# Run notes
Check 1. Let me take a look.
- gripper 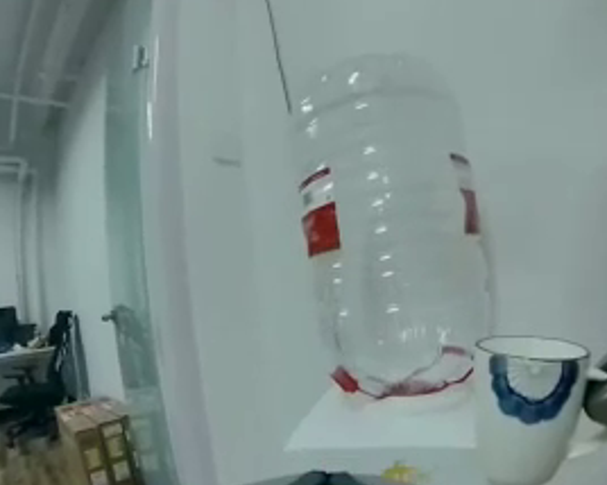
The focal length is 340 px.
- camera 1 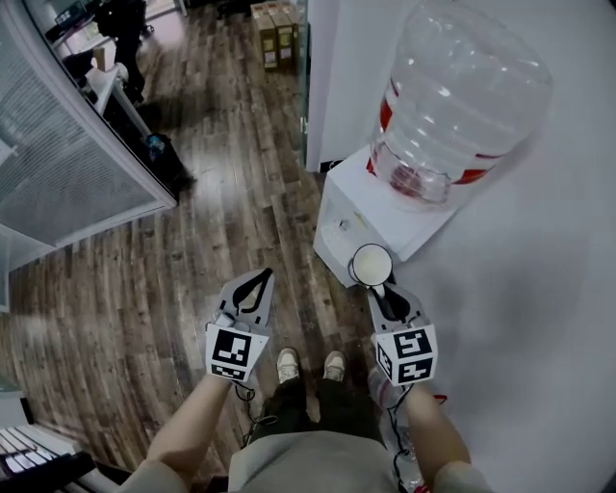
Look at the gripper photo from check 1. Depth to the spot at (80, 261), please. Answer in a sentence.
The photo places the spot at (80, 261) at a depth of 243.5 centimetres.
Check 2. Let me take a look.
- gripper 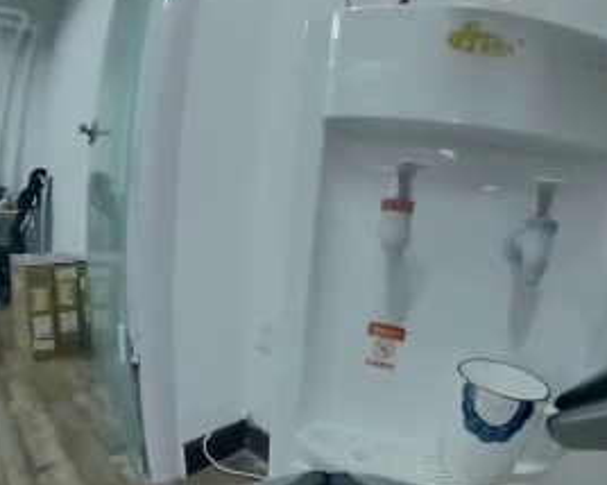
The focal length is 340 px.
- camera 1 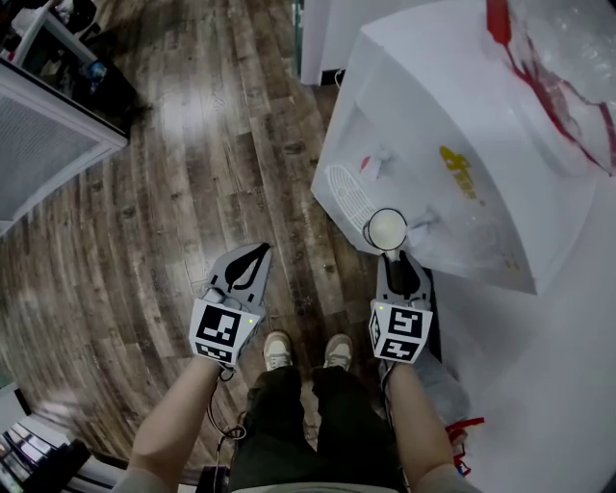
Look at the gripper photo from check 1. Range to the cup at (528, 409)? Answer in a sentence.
The camera's distance to the cup at (528, 409) comes out to 16.1 centimetres.
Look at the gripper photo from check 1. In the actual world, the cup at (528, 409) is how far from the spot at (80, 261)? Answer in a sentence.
The spot at (80, 261) lies at a distance from the cup at (528, 409) of about 295.3 centimetres.
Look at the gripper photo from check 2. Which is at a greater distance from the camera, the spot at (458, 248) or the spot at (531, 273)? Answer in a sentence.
Of the spot at (458, 248) and the spot at (531, 273), the camera is farther from the spot at (458, 248).
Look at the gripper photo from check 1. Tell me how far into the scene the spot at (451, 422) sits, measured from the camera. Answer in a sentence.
The camera is separated from the spot at (451, 422) by 34.6 centimetres.
